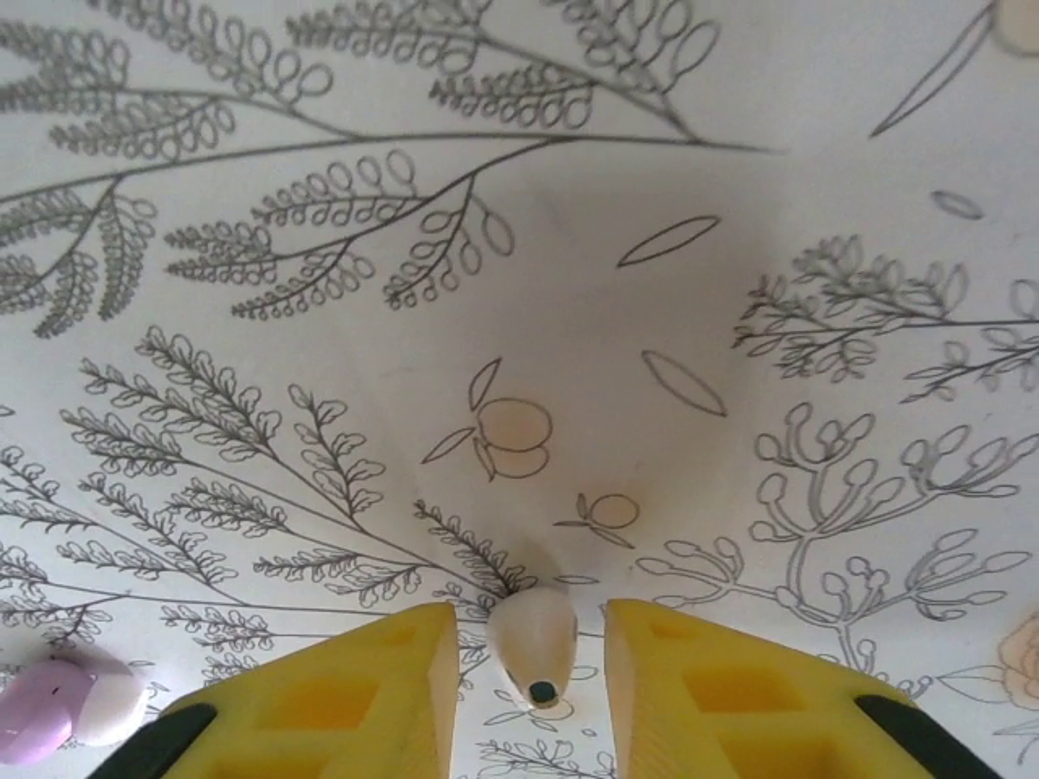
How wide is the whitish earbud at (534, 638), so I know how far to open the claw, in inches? 0.5 inches.
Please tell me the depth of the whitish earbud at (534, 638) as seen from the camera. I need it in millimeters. 93 millimeters.
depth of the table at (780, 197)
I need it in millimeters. 63 millimeters.
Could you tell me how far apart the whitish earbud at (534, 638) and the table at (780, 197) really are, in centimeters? 6.8 centimeters.
